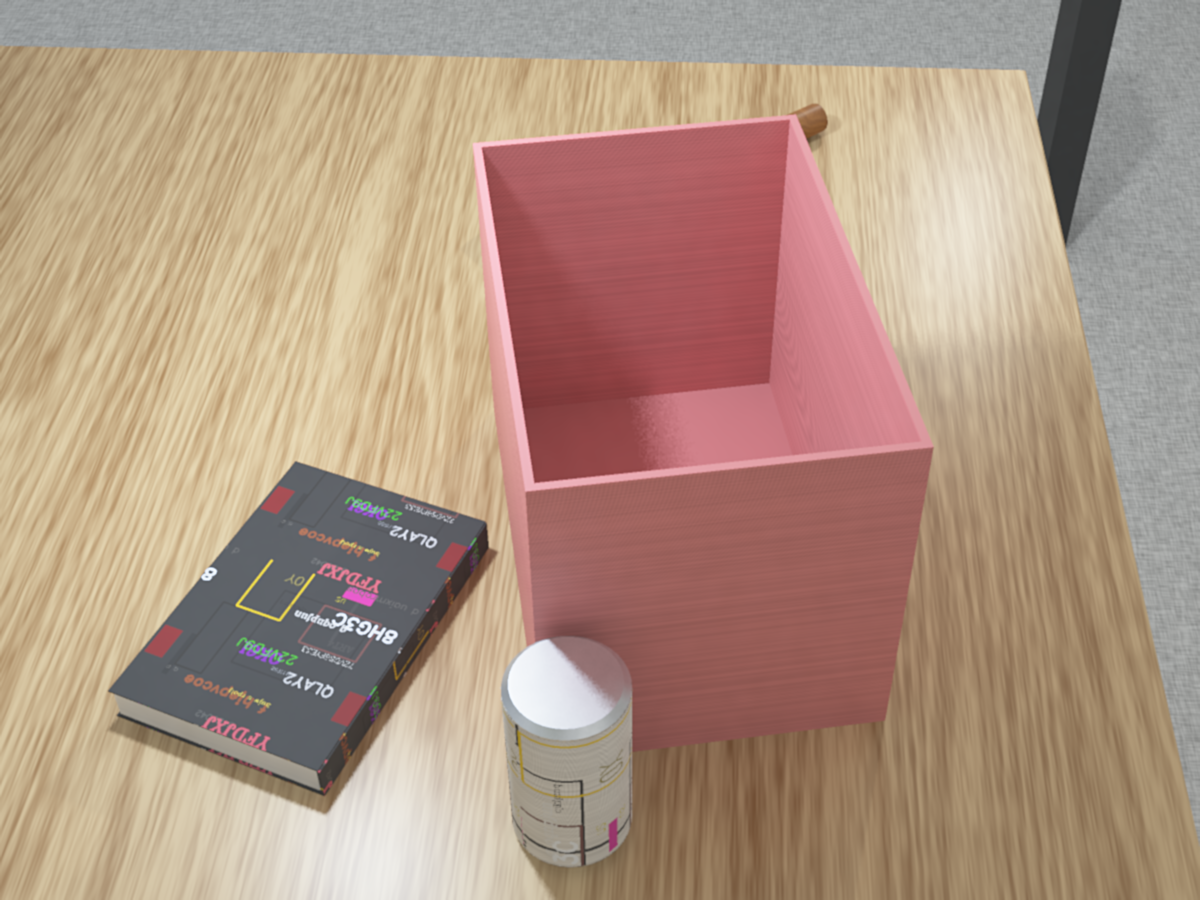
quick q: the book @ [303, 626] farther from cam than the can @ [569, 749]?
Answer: yes
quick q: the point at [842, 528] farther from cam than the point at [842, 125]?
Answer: no
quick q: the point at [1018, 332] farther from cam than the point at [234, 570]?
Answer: yes
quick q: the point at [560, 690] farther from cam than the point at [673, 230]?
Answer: no
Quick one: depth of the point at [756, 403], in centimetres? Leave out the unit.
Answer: 114.3
